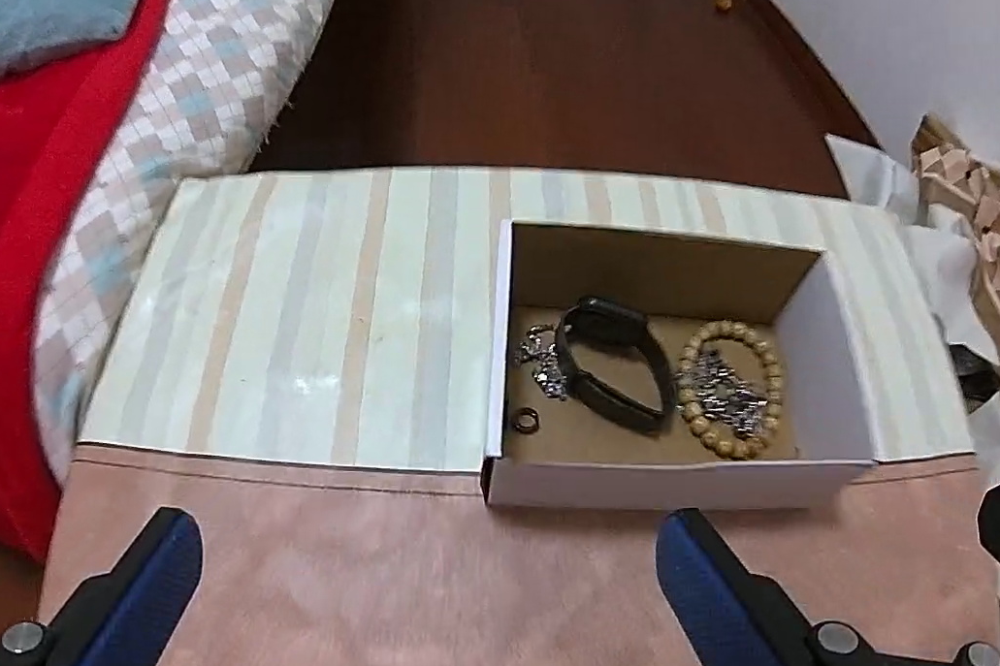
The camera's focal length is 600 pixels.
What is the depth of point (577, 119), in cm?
110.6
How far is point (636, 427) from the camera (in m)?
0.296
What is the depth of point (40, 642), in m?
0.064
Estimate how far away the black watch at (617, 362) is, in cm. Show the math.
Actual size ≈ 5.5 cm
Edge pixels: (589, 407), (646, 319)
Size in pixels = √((646 − 589)² + (407 − 319)²) = 105 px
Distance = focal length × actual size ÷ size in pixels = 600 × 5.5 ÷ 105 = 31.4 cm
